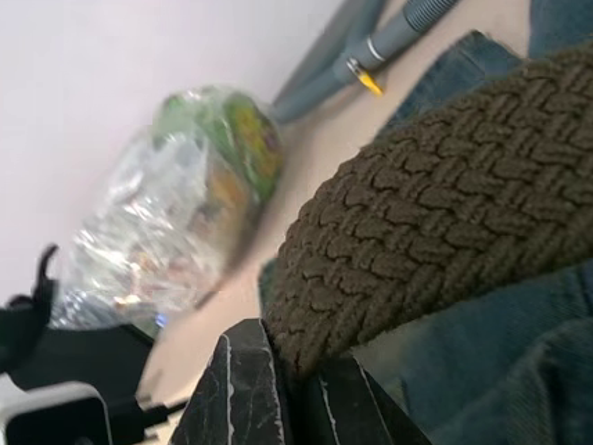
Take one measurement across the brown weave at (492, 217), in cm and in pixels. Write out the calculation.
Actual size ≈ 2.6 cm
Edge pixels: (447, 103), (517, 280)
Apparent size = √((517 − 447)² + (280 − 103)²) = 190 px
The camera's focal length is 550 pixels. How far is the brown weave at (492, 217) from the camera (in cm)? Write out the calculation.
Distance from the camera = focal length × actual size / apparent size = 550 × 2.6 / 190 = 7.5 cm
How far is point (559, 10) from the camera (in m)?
0.264
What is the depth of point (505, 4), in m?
0.341
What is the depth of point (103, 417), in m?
0.221
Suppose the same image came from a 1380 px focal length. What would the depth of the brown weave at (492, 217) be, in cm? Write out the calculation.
Distance from the camera = focal length × actual size / apparent size = 1380 × 2.6 / 190 = 18.9 cm
